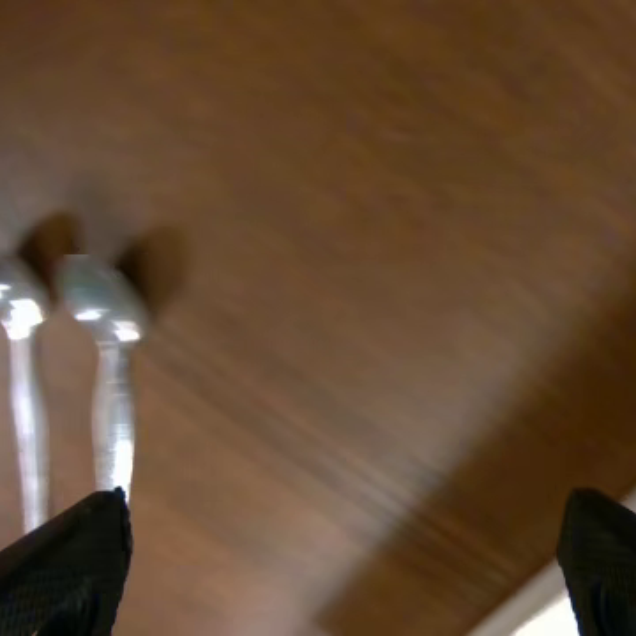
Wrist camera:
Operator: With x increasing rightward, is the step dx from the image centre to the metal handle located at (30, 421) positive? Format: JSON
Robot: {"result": "no"}
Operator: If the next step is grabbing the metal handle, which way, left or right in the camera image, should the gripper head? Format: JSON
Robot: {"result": "left"}
